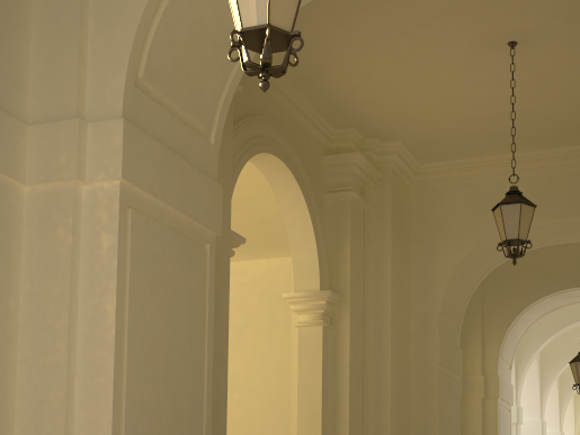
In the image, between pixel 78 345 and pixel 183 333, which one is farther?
pixel 183 333

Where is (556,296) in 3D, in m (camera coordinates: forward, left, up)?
(18.79, -5.12, -1.48)

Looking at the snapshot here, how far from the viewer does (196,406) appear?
7.57m

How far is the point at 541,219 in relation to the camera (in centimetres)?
1445

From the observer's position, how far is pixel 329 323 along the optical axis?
13.3 meters

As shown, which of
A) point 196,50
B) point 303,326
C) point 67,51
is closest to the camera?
point 67,51

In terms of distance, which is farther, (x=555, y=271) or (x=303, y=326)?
(x=555, y=271)

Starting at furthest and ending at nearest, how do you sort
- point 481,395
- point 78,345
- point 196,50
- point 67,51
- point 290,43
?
point 481,395 > point 196,50 > point 67,51 > point 78,345 > point 290,43

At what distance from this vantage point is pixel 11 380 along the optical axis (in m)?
6.72

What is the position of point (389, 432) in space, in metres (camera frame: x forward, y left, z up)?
(13.41, -1.37, -2.95)

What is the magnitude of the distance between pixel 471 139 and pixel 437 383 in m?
3.53

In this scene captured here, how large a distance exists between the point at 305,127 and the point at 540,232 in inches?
163

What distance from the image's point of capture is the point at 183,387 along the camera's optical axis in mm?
7417

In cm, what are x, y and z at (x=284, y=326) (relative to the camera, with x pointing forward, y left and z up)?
(2058, 13, -226)

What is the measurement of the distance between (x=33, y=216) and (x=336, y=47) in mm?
5578

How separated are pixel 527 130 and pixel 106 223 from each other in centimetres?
838

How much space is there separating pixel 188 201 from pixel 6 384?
2015 mm

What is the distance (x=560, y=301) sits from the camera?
1924cm

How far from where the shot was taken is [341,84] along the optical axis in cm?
1270

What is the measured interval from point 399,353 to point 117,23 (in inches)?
315

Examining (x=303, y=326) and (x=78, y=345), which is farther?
(x=303, y=326)

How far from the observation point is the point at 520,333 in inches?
771

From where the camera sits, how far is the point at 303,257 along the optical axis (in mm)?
13230
